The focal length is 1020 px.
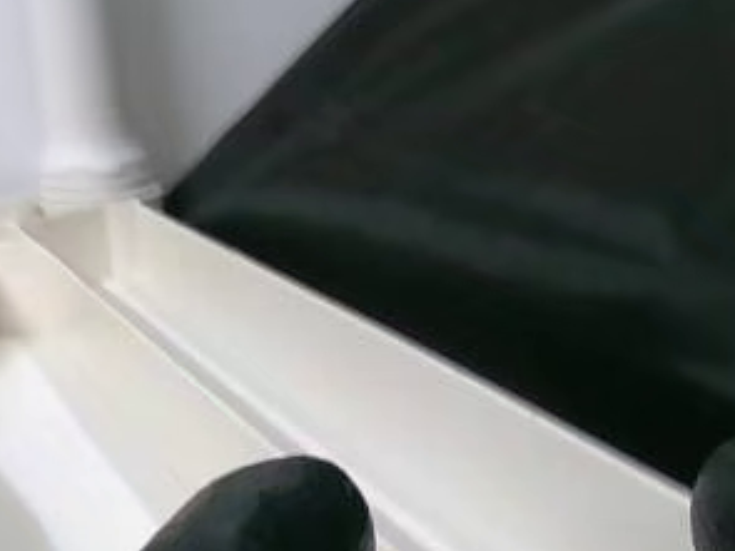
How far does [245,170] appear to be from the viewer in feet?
1.806

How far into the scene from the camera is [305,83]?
57.2cm

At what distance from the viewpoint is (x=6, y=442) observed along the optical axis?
31.4cm

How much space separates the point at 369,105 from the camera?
51.7cm

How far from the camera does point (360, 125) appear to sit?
0.511 metres

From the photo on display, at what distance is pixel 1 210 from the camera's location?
466mm

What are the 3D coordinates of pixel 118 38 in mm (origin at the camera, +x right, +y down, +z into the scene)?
(-125, -118, 540)

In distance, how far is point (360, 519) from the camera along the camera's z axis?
3.76 inches

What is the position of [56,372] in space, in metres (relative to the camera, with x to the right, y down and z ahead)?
(-0.109, 0.035, 0.365)

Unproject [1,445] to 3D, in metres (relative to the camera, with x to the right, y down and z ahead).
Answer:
(-0.110, 0.052, 0.312)

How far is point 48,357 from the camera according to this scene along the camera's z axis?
38.3cm

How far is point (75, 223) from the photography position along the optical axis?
1.594 feet
